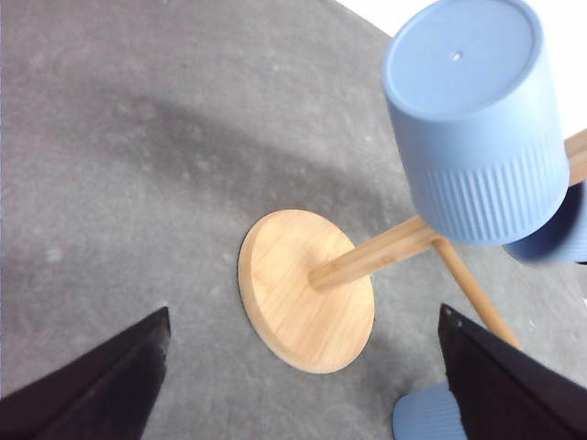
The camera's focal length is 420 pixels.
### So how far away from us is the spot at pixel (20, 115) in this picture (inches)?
11.7in

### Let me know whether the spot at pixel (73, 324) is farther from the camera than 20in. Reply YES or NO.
NO

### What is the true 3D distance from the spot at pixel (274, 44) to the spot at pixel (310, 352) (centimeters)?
39.2cm

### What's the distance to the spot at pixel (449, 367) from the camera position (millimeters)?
116mm

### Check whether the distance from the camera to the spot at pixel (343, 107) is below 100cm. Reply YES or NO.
YES

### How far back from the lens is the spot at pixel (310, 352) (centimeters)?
35.0cm

